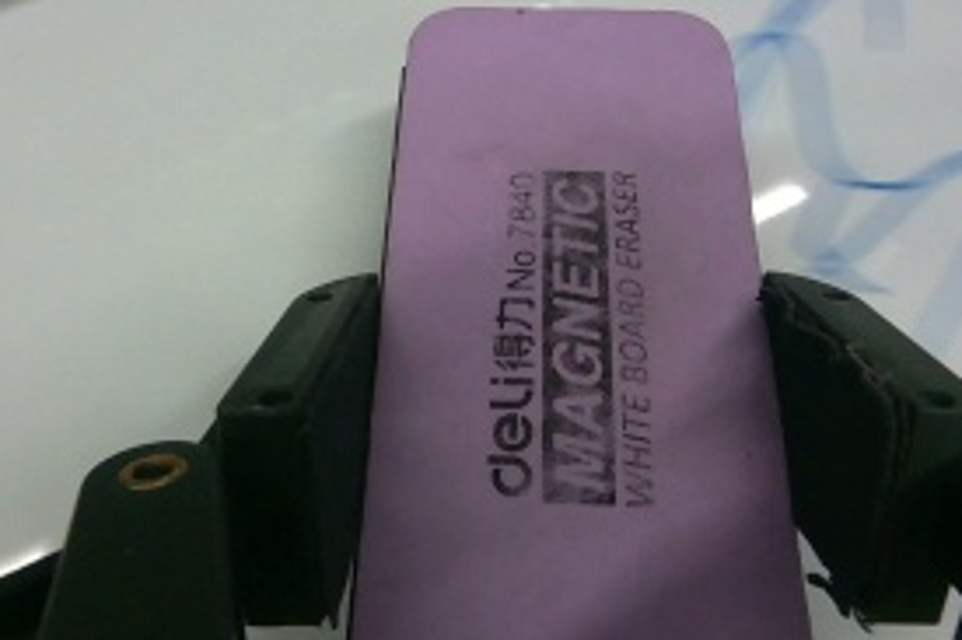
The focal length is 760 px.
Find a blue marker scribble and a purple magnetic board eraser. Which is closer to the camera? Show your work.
Blue marker scribble: pixel (778, 54), depth ~ 15.3 cm
Purple magnetic board eraser: pixel (582, 596), depth ~ 7.7 cm
Depths: 7.7 < 15.3
Closer to the camera: purple magnetic board eraser
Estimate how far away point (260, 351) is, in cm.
7.8
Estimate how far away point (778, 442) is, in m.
0.083
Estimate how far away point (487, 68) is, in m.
0.102
